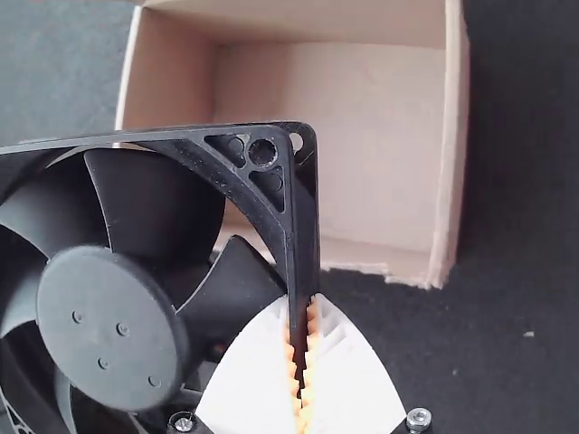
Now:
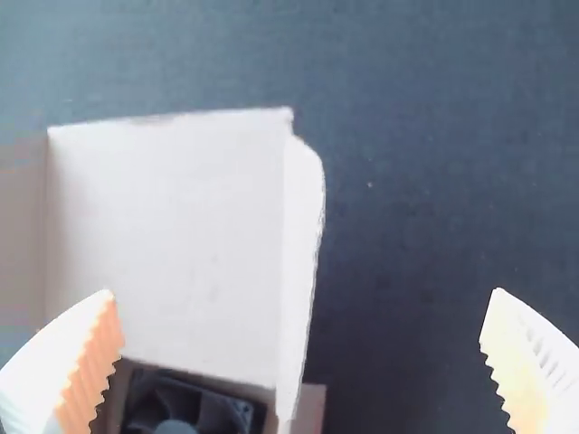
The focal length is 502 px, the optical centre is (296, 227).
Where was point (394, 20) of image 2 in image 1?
out of view
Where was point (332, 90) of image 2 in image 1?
out of view
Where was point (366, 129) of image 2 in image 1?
out of view
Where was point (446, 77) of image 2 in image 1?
out of view
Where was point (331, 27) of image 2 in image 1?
out of view
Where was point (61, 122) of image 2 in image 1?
out of view
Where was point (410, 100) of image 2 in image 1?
out of view
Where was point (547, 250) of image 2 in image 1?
out of view
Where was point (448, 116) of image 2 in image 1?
out of view
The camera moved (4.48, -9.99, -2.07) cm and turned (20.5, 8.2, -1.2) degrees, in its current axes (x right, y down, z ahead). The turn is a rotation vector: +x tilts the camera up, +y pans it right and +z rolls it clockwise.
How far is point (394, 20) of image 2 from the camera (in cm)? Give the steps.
In image 1: out of view, so can't triangulate
Estimated depth ≈ 38.6 cm
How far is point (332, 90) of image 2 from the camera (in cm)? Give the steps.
In image 1: out of view, so can't triangulate
Estimated depth ≈ 38.1 cm
